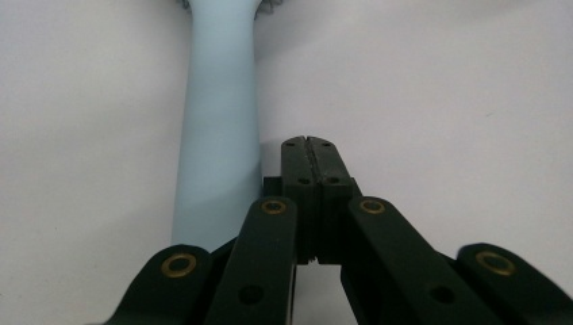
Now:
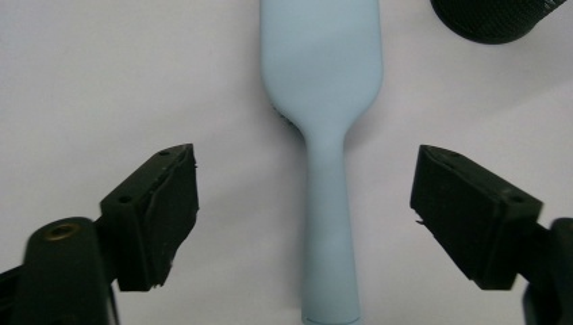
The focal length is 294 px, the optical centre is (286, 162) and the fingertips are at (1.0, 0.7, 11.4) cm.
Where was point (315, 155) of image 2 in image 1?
[201, 27]
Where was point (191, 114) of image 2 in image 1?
out of view
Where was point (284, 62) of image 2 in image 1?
out of view
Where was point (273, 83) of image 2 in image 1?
out of view
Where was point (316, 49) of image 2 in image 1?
out of view
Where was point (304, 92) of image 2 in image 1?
out of view
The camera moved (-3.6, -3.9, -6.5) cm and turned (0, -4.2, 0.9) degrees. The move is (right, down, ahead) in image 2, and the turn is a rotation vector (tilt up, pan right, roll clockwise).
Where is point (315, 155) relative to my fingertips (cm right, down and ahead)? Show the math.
In image 1: (201, 27)
Lens distortion: small
Without the rotation = (201, 27) rotated by (0, 4.2, -0.9) degrees = (222, 31)
Disparity in y = 31 - 155 = -124 px
Pixels from centre = 31 - 162 = -131 px
Depth = (focal length · move down - pixels from centre · move ahead) / disparity = (294 · (-3.9) - (-131) · (-6.5)) / (-124) = (-1146.6 - 851.5) / (-124) = -1998.1 / (-124) = 16.1 cm
Right of the camera = (x - centre x) · depth / focal length = (315 - 286) · 16.1 / 294 = 1.6 cm
Down from the camera = (y - centre y) · depth / focal length = (155 - 162) · 16.1 / 294 = -0.4 cm
Offset = (right, down, depth) - fingertips = (1.6, -0.4, 16.1) - (1.0, 0.7, 11.4) = (0.6, -1.1, 4.7) cm
If I closed now, would that point be between the fingertips? no
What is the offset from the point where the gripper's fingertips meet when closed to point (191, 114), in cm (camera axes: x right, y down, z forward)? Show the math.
In image 1: out of view, so can't triangulate
Depth ≈ 19.6 cm
Right of the camera = (x - centre x) · depth / focal length = (191 - 286) · 19.6 / 294 = -6.3 cm
Down from the camera = (y - centre y) · depth / focal length = (114 - 162) · 19.6 / 294 = -3.2 cm
Offset = (right, down, depth) - fingertips = (-6.3, -3.2, 19.6) - (1.0, 0.7, 11.4) = (-7.3, -3.9, 8.2) cm
If I closed now, would that point be between the fingertips? no
